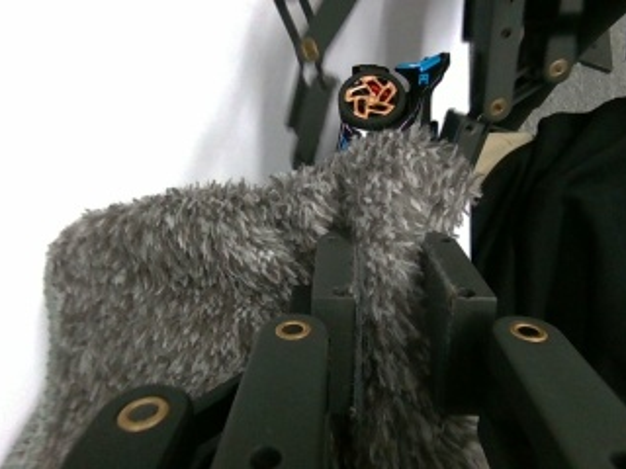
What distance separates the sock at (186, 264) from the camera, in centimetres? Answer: Maybe 11.1 cm.
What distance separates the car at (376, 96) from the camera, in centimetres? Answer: Maybe 13.6 cm.
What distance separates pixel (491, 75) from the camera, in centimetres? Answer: Maybe 13.7 cm.
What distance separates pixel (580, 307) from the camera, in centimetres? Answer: Maybe 25.6 cm.
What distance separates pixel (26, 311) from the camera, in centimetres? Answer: Maybe 15.8 cm.
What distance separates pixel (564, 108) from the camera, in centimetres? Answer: Maybe 109.4 cm.
